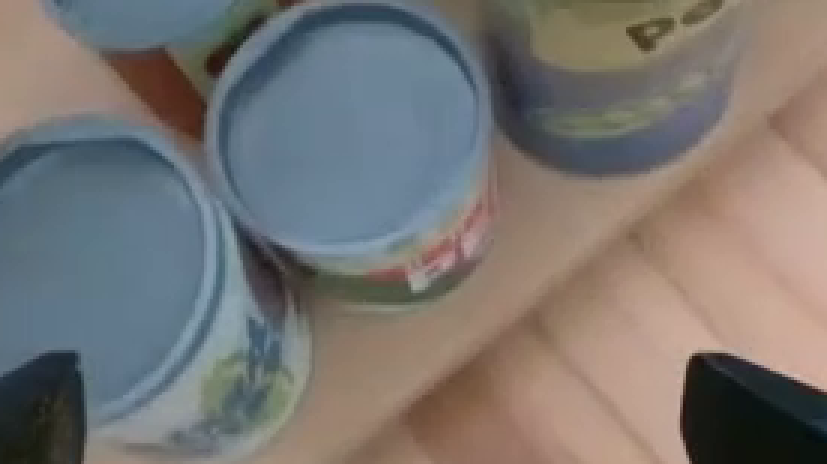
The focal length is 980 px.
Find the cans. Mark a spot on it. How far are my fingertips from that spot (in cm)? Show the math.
Where the fingertips would meet: pixel (398, 387), depth ≈ 10.9 cm
Cans: pixel (349, 157), depth ≈ 22.0 cm
Ahead = object depth - fingertip depth = 22.0 - 10.9 = 11.1 cm
Right of the fingertips ≈ 0.0 cm
Down from the fingertips ≈ -3.3 cm
Total distance = sqrt(ahead^2 + right^2 + down^2) = sqrt(11.1^2 + 0.0^2 + (-3.3)^2) = 11.6 cm
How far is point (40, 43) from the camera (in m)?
0.32
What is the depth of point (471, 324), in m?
0.25
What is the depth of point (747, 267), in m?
0.28
